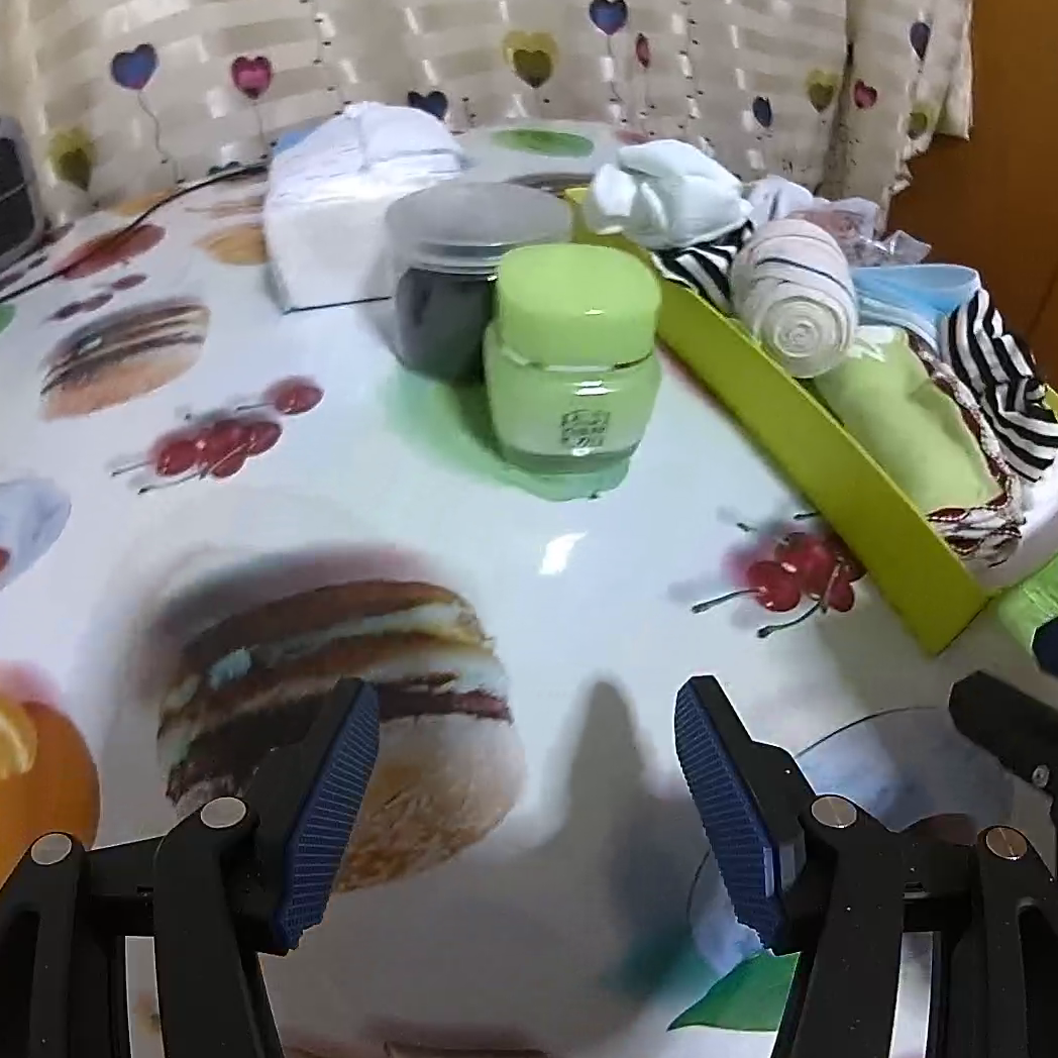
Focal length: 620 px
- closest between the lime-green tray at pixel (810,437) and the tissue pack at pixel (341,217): the lime-green tray
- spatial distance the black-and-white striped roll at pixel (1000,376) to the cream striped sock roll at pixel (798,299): 92 mm
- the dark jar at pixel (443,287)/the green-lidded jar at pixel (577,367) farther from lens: the dark jar
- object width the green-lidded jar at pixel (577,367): 51 mm
